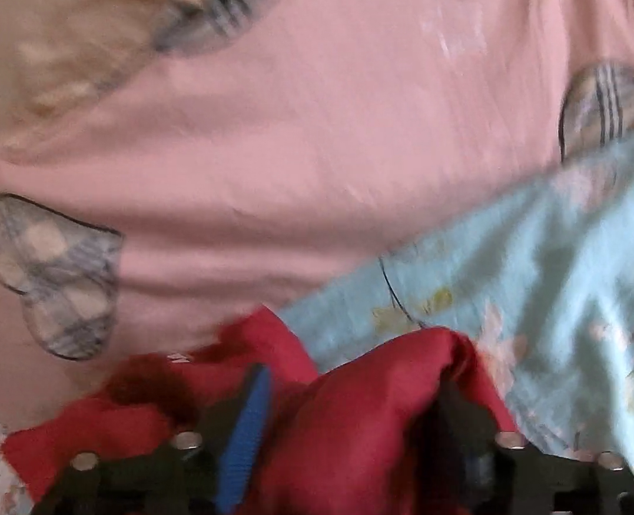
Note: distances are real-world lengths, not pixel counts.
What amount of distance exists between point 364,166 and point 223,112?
0.384 feet

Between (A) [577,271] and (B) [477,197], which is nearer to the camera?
(A) [577,271]

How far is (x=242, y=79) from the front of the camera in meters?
0.254

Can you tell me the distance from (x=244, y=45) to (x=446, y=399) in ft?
0.905

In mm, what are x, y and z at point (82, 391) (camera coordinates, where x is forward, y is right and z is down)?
(381, -312, 169)

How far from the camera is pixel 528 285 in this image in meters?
0.219

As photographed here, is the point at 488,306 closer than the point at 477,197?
Yes

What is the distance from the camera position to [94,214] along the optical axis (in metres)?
0.276

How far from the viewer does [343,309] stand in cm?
29.9

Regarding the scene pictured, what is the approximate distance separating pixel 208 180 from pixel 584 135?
0.333 meters

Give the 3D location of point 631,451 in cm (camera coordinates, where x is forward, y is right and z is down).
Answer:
(11.6, 16.6, 10.2)

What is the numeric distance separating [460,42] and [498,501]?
1.014 feet

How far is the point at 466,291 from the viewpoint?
0.246 m

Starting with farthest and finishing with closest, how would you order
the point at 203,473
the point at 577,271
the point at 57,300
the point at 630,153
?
1. the point at 57,300
2. the point at 630,153
3. the point at 577,271
4. the point at 203,473

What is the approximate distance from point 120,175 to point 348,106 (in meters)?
0.193

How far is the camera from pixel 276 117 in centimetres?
26.2

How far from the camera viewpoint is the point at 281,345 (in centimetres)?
26.0

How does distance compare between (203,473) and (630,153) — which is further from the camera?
(630,153)

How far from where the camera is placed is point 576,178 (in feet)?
0.808

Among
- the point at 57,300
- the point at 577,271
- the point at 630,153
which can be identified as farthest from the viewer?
the point at 57,300

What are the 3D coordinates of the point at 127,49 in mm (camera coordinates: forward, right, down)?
(252, -172, -186)

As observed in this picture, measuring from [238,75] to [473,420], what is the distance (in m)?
0.273

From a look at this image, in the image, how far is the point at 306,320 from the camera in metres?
0.314
